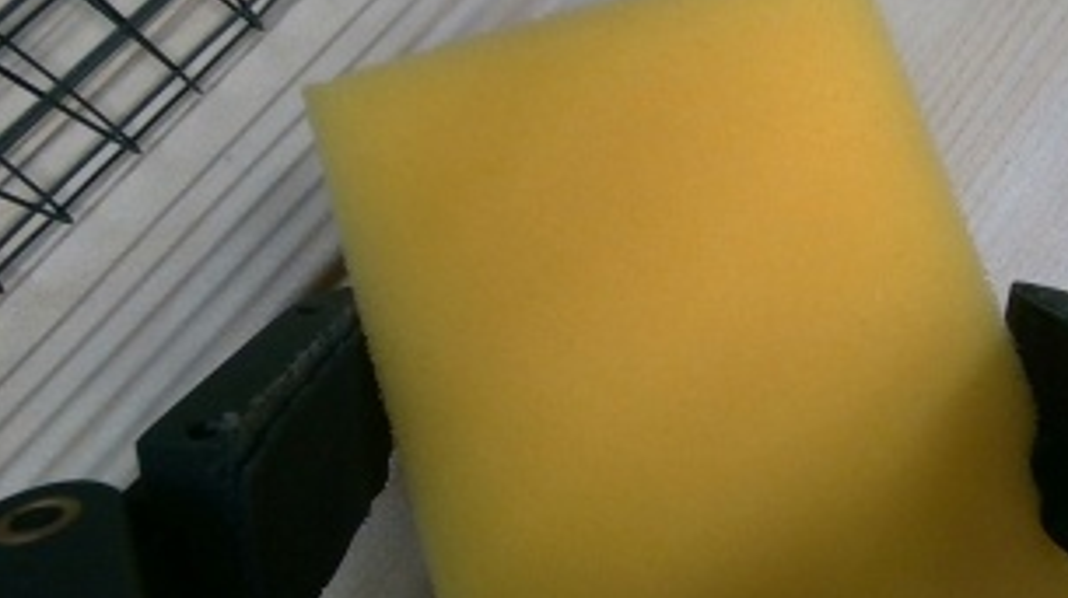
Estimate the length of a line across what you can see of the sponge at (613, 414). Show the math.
True size ≈ 6.5 cm
Edges: (406, 470), (995, 312)
Apparent size = √((995 - 406)² + (470 - 312)²) = 610 px
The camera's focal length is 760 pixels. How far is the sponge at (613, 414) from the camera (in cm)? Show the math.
Depth = focal length × true size / apparent size = 760 × 6.5 / 610 = 8.1 cm
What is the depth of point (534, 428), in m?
0.076
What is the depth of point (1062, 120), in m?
0.127
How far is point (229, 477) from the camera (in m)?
0.060
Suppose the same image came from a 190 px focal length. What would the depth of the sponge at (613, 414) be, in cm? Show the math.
Depth = focal length × true size / apparent size = 190 × 6.5 / 610 = 2.0 cm
